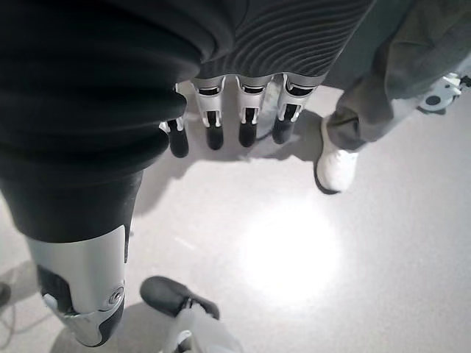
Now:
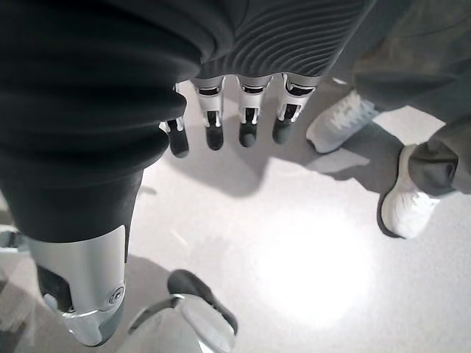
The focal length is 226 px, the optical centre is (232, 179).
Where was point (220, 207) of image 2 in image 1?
[178, 207]
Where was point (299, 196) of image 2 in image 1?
[247, 180]
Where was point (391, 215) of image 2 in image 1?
[325, 176]
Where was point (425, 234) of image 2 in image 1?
[355, 185]
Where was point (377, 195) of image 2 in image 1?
[311, 162]
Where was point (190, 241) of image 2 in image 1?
[156, 247]
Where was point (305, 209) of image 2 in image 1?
[256, 189]
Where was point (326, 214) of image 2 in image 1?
[274, 189]
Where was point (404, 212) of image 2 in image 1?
[333, 170]
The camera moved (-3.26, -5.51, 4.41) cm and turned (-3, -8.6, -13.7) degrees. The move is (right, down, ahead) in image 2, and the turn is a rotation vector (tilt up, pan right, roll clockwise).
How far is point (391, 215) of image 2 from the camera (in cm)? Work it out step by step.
In image 1: (325, 176)
Lens distortion: small
With the camera's turn undone = (325, 176) rotated by (3, 8.6, 13.7) degrees = (367, 192)
Disparity in x = 367 - 391 = -24 px
Pixels from centre = 367 - 232 = 135 px
Depth = (focal length * move right - pixels from centre * move ahead) / disparity = (226 * (-3.26) - 135 * 4.41) / (-24) = (-736.76 - 595.35) / (-24) = -1332.11 / (-24) = 55.5 cm
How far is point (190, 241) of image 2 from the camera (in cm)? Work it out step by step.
In image 1: (156, 247)
Lens distortion: small
With the camera's turn undone = (156, 247) rotated by (3, 8.6, 13.7) degrees = (181, 217)
Disparity in y = 217 - 241 = -24 px
Pixels from centre = 217 - 179 = 38 px
Depth = (focal length * move down - pixels from centre * move ahead) / disparity = (226 * (-5.51) - 38 * 4.41) / (-24) = (-1245.26 - 167.58) / (-24) = -1412.84 / (-24) = 58.9 cm
